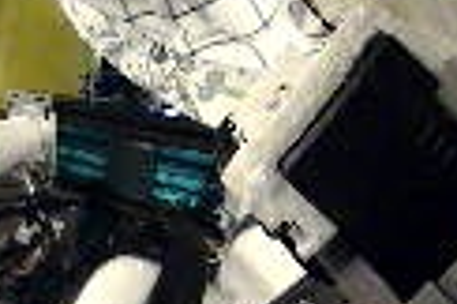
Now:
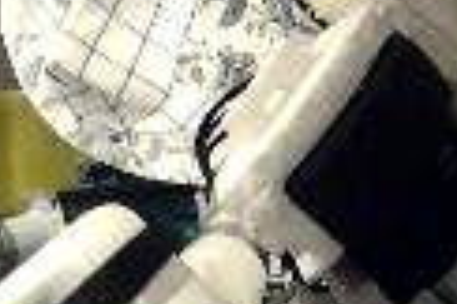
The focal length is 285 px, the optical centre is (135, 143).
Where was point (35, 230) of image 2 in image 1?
[19, 141]
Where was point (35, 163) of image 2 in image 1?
[30, 51]
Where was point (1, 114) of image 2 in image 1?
out of view
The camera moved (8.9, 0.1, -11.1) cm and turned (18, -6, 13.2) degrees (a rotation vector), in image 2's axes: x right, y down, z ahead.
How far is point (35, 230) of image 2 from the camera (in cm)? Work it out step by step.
Match in image 1: (19, 141)
Lens distortion: too large to triangulate
Depth by eye ≈ 59.4 cm
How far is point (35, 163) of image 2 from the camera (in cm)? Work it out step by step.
Match in image 1: (30, 51)
Lens distortion: too large to triangulate
Depth by eye ≈ 112.8 cm
